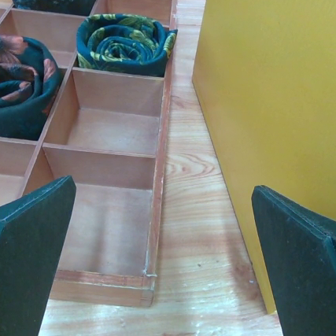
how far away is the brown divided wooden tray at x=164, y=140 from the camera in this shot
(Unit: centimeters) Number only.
23.0
